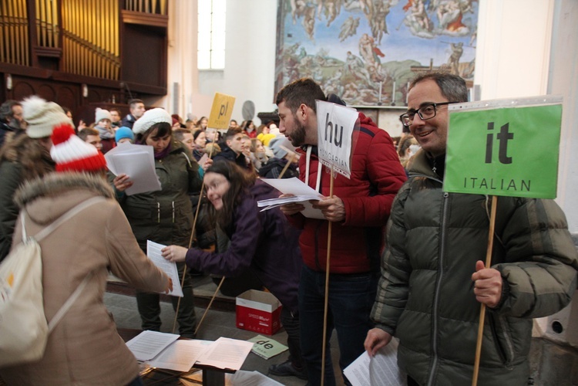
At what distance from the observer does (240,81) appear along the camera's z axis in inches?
680

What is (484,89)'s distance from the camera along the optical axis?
1344 centimetres

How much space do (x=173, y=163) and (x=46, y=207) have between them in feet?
6.61

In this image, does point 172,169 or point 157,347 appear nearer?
point 157,347

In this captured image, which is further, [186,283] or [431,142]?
[186,283]

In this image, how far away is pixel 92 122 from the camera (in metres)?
10.4

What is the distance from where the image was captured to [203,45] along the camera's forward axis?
20.6m

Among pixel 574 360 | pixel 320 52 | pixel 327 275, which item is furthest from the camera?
pixel 320 52

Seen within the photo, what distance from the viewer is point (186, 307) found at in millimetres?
3758

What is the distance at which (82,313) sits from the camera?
160cm

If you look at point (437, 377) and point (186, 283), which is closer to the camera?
point (437, 377)

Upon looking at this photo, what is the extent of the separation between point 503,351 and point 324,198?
0.93m

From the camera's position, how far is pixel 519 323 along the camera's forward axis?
1419 mm

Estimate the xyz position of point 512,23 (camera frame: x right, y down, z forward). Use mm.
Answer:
(6256, -4727, 12664)

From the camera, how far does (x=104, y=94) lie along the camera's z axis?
11.6m

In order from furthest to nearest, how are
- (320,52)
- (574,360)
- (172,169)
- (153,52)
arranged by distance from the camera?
(320,52) → (153,52) → (172,169) → (574,360)

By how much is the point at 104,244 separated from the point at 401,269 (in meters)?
1.11

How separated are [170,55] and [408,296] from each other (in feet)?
43.6

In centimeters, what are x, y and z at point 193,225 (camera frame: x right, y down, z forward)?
(-85, 29, 400)

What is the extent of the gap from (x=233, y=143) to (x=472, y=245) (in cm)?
390

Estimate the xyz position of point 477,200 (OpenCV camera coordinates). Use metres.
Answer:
(0.60, 0.02, 1.45)

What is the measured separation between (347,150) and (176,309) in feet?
8.25

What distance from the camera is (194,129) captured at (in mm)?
8312
